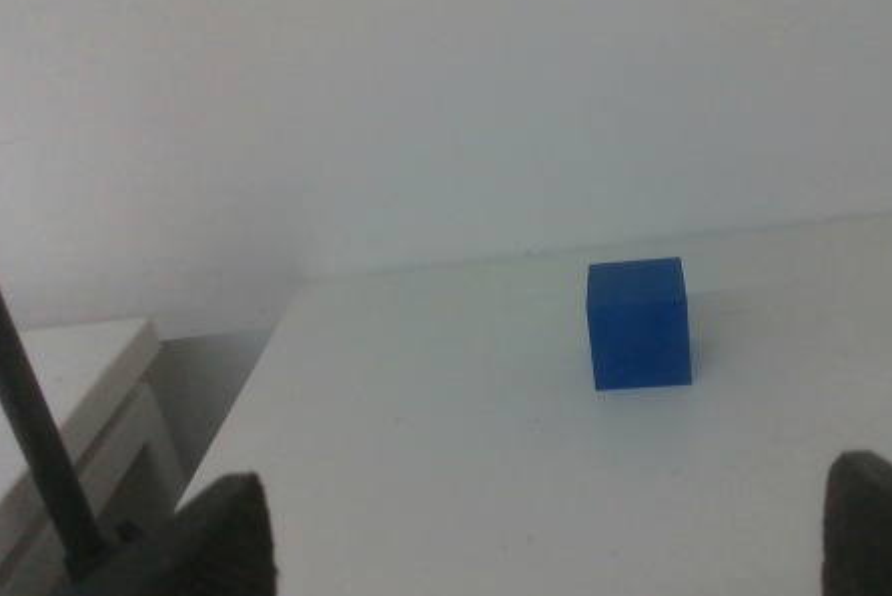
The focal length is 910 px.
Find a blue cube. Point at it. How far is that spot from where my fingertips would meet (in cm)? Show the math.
Where the fingertips would meet: at (565, 520), depth ~ 11.9 cm
Blue cube: at (636, 300), depth ~ 44.9 cm
Ahead = object depth - fingertip depth = 44.9 - 11.9 = 33.0 cm
Right of the fingertips ~ 4.6 cm
Down from the fingertips ~ -2.9 cm
Straight-line distance = sqrt(ahead**2 + right**2 + down**2) = sqrt(33.0**2 + 4.6**2 + (-2.9)**2) = 33.4 cm
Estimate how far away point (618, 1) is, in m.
0.58
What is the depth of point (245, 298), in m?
0.69
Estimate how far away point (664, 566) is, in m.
0.36
